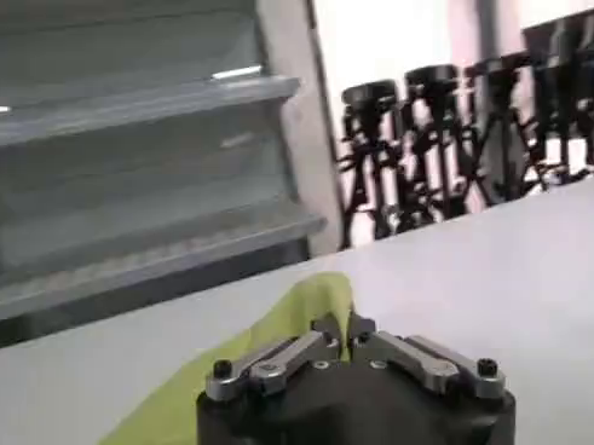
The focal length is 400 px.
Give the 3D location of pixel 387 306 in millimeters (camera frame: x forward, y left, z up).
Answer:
(418, -97, -89)

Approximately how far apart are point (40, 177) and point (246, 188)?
598 mm

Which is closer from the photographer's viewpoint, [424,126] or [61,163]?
[61,163]

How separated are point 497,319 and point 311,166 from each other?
1.112 meters

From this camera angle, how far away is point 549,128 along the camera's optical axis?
1.422 metres

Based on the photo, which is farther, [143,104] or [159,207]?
[159,207]

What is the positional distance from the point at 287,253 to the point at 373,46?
0.941 meters

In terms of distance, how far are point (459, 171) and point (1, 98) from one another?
148.1cm

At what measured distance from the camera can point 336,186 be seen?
963 millimetres

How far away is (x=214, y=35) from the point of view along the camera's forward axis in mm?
1294

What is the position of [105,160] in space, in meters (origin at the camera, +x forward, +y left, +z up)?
(1.233, 0.574, 0.187)

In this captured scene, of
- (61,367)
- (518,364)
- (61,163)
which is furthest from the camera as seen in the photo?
(61,163)

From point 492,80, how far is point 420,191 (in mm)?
495

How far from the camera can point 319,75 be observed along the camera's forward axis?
891 millimetres

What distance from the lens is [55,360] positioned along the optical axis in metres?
0.453

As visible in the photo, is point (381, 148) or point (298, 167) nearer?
point (381, 148)

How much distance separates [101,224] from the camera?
1.259 m

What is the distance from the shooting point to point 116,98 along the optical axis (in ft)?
4.062

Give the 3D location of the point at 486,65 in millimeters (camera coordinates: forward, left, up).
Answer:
(1359, -664, 547)

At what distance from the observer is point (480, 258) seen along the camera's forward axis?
0.484 meters

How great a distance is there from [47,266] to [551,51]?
205.4 centimetres

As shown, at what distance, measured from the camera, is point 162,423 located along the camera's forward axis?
0.299m

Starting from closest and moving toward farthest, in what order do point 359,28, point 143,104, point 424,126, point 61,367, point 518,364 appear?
point 518,364 < point 61,367 < point 143,104 < point 424,126 < point 359,28
